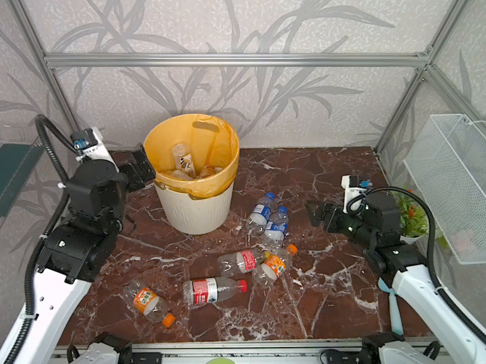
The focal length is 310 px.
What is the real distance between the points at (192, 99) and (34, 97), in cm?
49.6
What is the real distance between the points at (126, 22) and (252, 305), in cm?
87.9
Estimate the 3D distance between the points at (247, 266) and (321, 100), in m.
0.646
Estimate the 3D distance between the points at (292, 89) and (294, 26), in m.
0.222
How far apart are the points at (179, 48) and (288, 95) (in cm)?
40.6
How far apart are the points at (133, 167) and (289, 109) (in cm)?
75.0
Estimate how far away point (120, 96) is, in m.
1.087
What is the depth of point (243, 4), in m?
0.861
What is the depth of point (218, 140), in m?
0.941
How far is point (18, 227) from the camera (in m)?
0.876
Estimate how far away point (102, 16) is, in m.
0.876
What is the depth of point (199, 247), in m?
0.961
